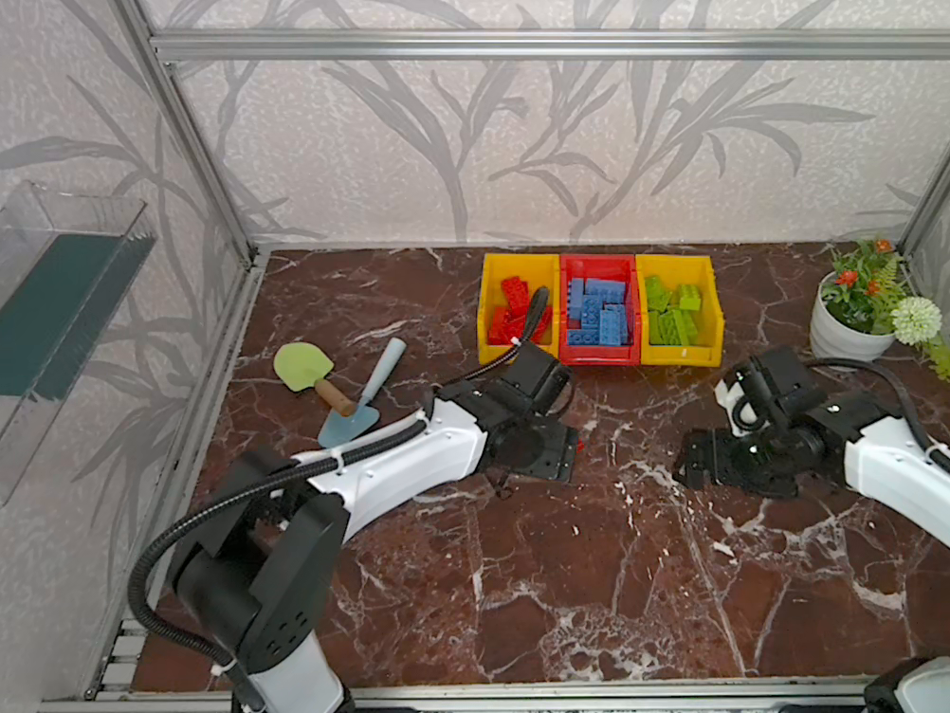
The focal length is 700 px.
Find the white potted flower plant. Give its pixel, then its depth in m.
(865, 304), 0.963 m
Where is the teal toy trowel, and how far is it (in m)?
(392, 351), 1.060 m
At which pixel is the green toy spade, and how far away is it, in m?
(300, 366), 1.074 m
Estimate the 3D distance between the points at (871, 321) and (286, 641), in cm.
85.6
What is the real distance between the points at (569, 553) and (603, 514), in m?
0.069
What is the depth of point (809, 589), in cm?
86.1
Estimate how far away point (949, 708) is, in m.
0.593
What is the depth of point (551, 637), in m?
0.826
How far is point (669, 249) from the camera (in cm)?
123.3
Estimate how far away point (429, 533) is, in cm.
90.7
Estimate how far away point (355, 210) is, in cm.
121.3
